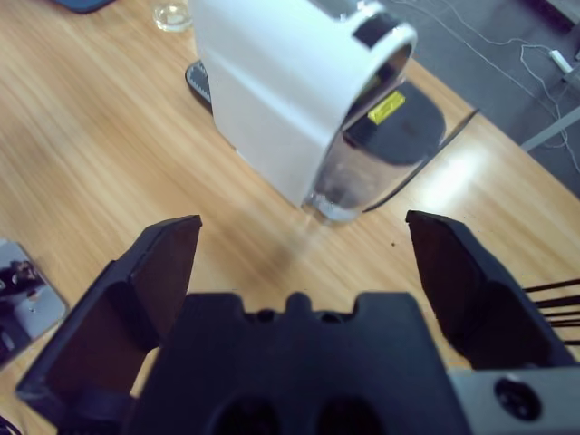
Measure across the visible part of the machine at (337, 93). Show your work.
True size ≈ 24.2 cm
Edges: (215, 123), (404, 77)
Size in the image = √((404 − 215)² + (123 − 77)²) = 195 px
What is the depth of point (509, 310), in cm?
6.8
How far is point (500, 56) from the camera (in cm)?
196.8
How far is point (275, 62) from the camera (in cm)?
22.6
